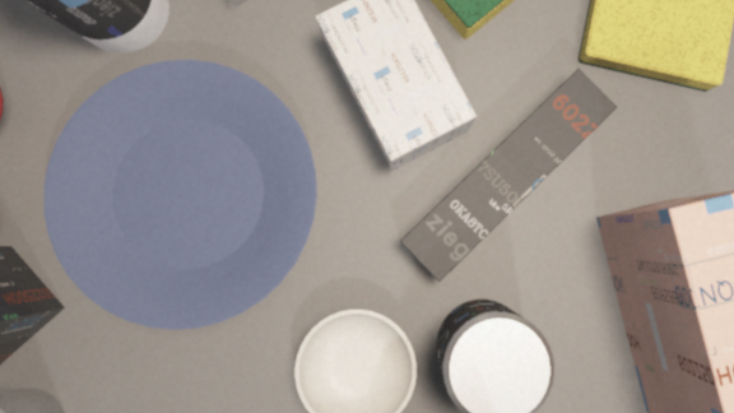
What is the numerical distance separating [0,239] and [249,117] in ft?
0.726

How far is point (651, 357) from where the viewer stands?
515mm

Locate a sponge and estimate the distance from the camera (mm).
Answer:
(658, 31), 547 mm

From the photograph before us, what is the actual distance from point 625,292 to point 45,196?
46.0 centimetres

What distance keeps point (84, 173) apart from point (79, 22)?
0.417ft

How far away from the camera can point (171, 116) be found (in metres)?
0.589

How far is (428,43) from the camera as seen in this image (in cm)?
51.0

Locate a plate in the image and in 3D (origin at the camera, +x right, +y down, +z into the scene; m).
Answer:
(180, 194), at (-0.150, -0.011, 0.587)

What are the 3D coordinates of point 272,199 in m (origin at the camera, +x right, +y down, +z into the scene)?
(-0.076, -0.006, 0.580)

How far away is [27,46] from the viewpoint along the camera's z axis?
0.604 m

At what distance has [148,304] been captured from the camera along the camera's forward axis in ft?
1.875

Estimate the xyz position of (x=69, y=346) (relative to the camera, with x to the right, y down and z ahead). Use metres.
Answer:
(-0.235, 0.110, 0.590)

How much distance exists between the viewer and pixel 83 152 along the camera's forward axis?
58.2cm

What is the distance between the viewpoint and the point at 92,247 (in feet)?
1.901

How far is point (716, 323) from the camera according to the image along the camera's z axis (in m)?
0.406
